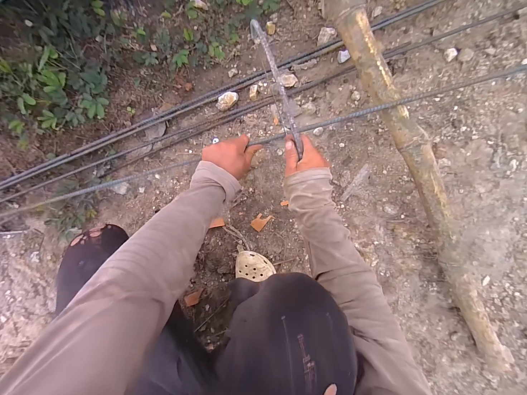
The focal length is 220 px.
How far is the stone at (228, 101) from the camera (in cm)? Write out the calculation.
Endpoints: (216, 107), (237, 93)
Actual size ≈ 6.4 cm
Apparent size = √((237 − 216)² + (107 − 93)²) = 25 px
Distance = focal length × actual size ÷ apparent size = 220 × 6.4 ÷ 25 = 56.3 cm
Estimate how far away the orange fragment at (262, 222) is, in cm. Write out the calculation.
Endpoints: (255, 230), (271, 215)
Actual size ≈ 6.0 cm
Apparent size = √((271 − 255)² + (230 − 215)²) = 22 px
Distance = focal length × actual size ÷ apparent size = 220 × 6.0 ÷ 22 = 60.0 cm
